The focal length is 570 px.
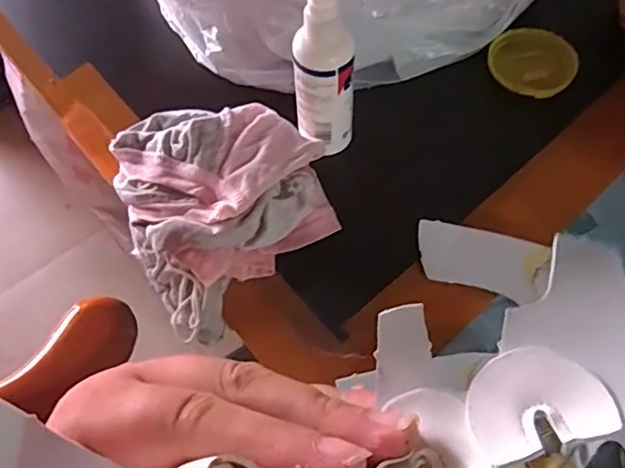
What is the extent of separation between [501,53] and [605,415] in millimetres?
362

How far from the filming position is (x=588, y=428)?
5.54 inches

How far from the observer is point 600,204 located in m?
0.372

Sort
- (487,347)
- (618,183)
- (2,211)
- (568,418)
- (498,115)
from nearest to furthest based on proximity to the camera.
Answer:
(568,418), (487,347), (618,183), (498,115), (2,211)

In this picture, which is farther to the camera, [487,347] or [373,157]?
[373,157]

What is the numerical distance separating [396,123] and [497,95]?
0.257 ft

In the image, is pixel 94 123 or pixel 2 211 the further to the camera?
pixel 2 211

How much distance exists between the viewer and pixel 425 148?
41.2 cm

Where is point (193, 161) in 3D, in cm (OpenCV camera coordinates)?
(-7.2, -4.4, 34.2)

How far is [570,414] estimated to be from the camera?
14.4cm

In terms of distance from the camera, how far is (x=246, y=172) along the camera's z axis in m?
0.331

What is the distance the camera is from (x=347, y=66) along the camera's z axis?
1.107ft

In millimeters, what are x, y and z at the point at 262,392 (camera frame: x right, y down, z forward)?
(-14, 45, 163)

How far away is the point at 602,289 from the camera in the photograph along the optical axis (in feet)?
0.530

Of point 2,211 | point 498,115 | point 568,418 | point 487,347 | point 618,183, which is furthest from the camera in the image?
point 2,211

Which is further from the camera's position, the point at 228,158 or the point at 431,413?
the point at 228,158

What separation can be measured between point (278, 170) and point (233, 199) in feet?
0.105

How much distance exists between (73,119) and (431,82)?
0.272 m

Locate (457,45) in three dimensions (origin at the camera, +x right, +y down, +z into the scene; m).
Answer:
(0.111, -0.144, 0.435)

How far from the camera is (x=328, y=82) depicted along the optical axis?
34.1 centimetres

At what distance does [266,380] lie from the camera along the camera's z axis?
165 mm

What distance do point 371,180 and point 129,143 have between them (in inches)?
6.43

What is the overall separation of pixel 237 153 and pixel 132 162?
0.074 meters
